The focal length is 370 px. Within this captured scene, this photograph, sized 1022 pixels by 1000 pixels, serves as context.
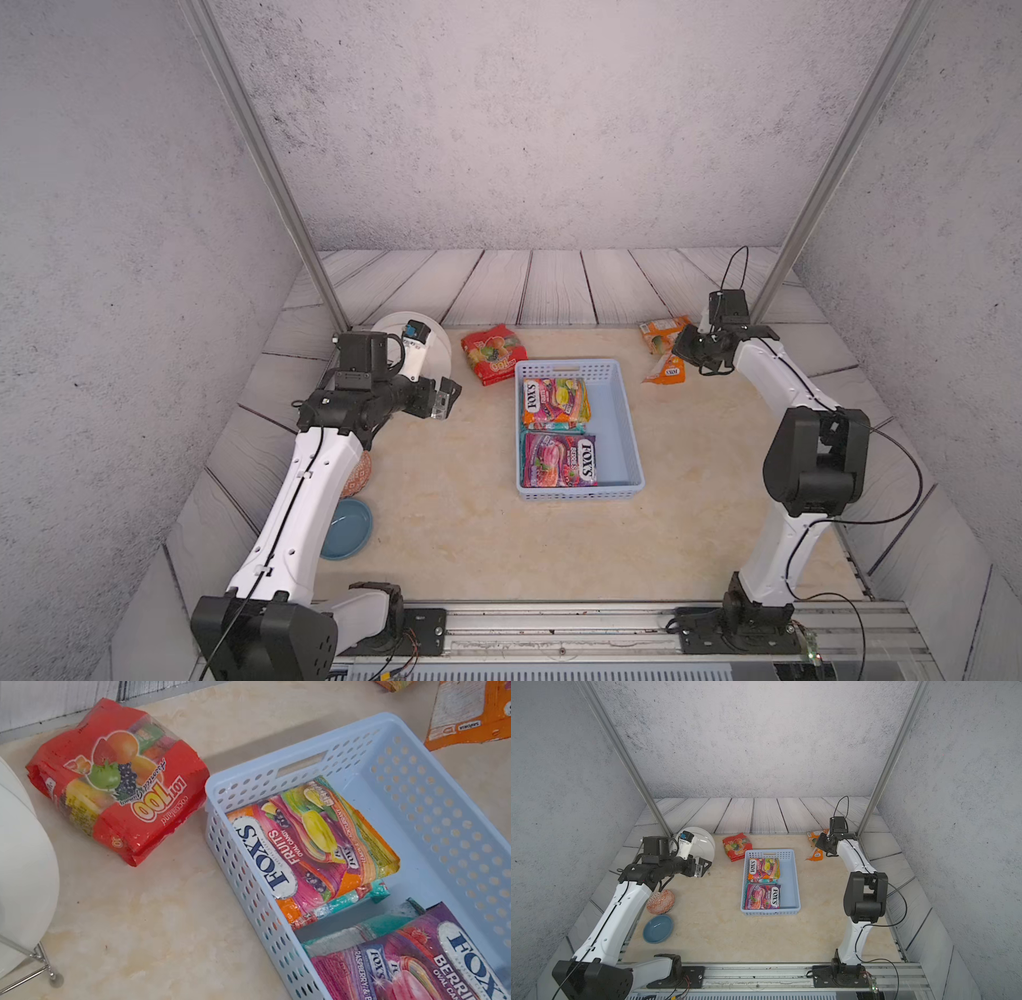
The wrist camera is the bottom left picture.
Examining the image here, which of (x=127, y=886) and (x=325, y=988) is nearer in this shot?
(x=325, y=988)

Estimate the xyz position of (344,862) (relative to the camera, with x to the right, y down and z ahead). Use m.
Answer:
(0.085, 0.023, 0.402)

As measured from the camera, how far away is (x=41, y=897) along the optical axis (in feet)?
0.841

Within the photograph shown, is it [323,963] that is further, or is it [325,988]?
[323,963]

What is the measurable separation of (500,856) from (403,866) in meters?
0.088

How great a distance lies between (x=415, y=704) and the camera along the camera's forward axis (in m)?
0.638

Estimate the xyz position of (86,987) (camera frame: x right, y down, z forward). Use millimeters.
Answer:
(-158, 131, 316)

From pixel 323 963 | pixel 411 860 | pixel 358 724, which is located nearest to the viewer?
pixel 323 963

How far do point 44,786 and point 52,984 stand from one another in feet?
0.657

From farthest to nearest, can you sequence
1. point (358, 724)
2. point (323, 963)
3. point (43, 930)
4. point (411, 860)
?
point (411, 860) > point (358, 724) > point (323, 963) > point (43, 930)

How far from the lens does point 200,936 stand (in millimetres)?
373

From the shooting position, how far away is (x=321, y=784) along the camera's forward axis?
45.6cm

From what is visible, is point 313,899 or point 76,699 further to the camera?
point 76,699

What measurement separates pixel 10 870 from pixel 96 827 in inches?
5.23

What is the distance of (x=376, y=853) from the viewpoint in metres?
0.424

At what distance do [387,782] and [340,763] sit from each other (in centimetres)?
5.9

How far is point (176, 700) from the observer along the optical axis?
20.33 inches

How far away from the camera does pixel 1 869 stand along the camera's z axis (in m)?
0.220

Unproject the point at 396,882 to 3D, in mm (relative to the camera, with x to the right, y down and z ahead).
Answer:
(154, 48, 467)

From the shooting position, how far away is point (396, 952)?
1.157 feet

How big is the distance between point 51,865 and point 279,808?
0.802 ft

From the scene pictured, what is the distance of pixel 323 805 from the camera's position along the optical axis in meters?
0.437

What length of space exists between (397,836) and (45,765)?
415 millimetres
